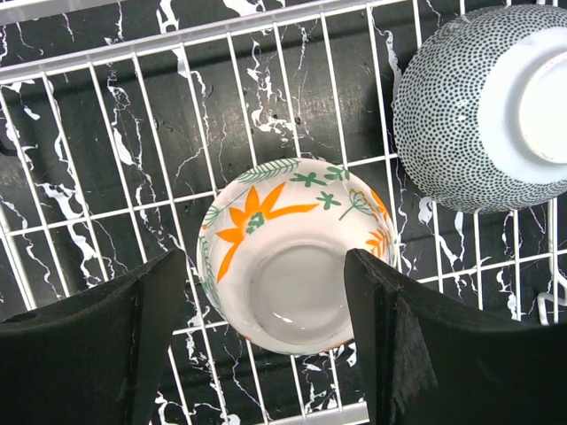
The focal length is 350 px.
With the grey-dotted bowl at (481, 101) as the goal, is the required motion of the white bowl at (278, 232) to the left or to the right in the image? Right.
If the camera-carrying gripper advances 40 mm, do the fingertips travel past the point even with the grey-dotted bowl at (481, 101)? No.
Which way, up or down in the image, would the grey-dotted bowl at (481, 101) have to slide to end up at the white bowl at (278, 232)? Down.
